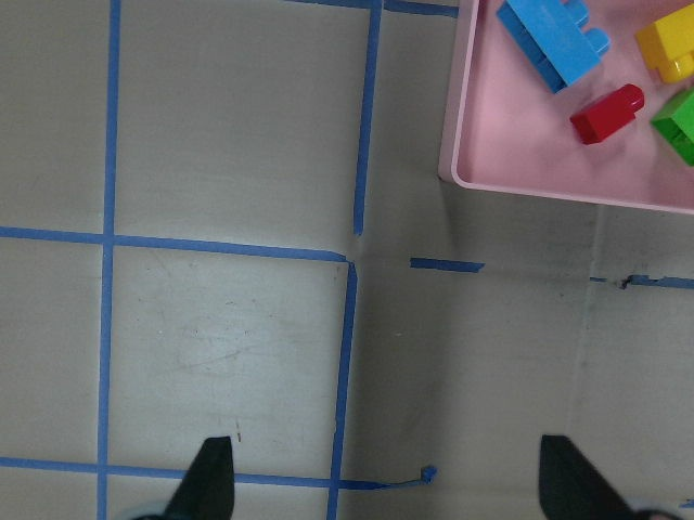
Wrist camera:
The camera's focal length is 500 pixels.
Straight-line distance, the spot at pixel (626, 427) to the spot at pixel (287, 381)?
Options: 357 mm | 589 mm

357 mm

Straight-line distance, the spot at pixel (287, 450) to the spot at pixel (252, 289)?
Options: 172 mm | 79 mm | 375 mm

172 mm

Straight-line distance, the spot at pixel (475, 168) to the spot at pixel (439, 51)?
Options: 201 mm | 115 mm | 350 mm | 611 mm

115 mm

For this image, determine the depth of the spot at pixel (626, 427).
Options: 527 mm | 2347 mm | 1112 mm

527 mm

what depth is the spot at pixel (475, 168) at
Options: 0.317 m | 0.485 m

0.485 m

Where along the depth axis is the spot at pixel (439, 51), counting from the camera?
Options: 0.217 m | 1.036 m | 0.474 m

0.474 m

